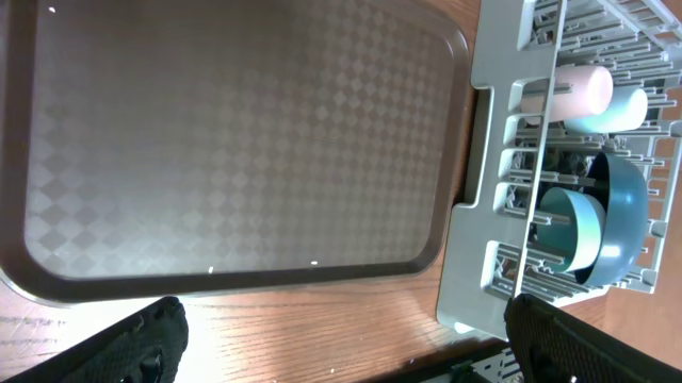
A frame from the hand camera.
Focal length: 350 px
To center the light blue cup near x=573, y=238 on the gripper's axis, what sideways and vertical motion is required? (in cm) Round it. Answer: Right 29 centimetres; down 17 centimetres
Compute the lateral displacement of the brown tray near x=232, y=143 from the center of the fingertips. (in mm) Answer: Left 93 millimetres
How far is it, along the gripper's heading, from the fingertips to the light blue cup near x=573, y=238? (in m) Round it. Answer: 0.29 metres
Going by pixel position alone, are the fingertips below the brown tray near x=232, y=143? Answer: Yes
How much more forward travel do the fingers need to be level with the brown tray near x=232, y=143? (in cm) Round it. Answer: 21 centimetres
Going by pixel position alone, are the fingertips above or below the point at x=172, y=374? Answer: Above
